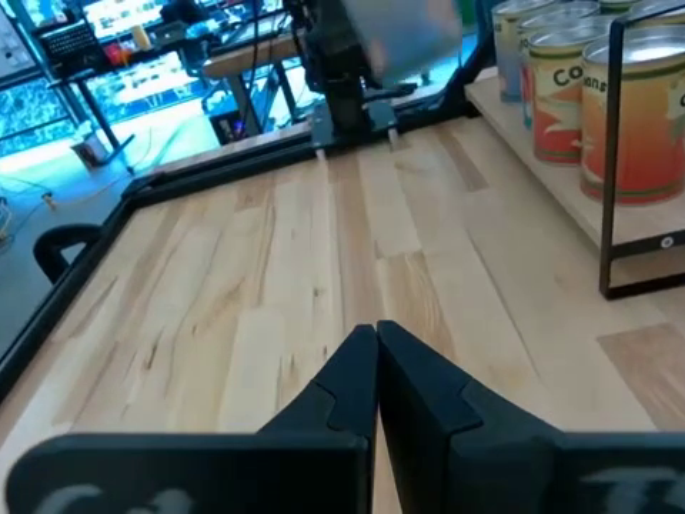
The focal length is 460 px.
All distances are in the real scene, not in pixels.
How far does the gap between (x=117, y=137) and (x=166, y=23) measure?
112.6 cm

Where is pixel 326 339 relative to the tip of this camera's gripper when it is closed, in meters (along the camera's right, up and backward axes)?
(-0.020, -0.045, -0.257)

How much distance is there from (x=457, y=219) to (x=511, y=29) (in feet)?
0.68

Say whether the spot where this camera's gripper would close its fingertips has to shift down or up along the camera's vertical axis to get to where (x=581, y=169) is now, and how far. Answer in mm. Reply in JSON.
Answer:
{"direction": "up", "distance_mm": 87}

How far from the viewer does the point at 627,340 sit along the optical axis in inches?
11.48

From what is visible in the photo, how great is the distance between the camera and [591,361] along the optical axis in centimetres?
28.6

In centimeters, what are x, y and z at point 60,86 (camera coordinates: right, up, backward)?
(-220.9, 133.6, -353.9)

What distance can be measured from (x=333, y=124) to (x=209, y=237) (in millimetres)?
254

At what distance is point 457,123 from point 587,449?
2.167ft

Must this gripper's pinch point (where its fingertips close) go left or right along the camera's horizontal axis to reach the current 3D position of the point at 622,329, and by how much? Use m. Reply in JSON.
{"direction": "right", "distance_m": 0.173}

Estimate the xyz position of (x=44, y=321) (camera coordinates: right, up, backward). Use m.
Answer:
(-0.322, -0.070, -0.487)

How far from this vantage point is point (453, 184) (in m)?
0.51

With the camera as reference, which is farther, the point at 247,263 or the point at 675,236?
the point at 247,263

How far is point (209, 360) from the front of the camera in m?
0.38

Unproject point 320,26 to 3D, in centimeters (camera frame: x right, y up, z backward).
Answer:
(-2.8, 29.0, -58.2)

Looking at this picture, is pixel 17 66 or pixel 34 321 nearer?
pixel 34 321

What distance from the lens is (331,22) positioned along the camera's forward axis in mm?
582

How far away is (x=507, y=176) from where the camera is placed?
49.6cm

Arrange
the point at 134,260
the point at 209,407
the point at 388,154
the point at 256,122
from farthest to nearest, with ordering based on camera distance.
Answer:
the point at 256,122, the point at 388,154, the point at 134,260, the point at 209,407

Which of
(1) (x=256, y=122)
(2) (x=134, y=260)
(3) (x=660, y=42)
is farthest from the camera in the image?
(1) (x=256, y=122)

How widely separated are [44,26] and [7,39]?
543 mm

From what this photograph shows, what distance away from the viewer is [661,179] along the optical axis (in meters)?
0.31

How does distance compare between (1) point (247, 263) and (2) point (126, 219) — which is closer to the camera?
(1) point (247, 263)

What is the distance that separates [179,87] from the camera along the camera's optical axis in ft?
12.69

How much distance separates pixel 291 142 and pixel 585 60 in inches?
19.14

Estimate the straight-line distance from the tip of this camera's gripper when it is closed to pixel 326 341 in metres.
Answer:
0.26

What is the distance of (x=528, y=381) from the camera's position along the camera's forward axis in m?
0.29
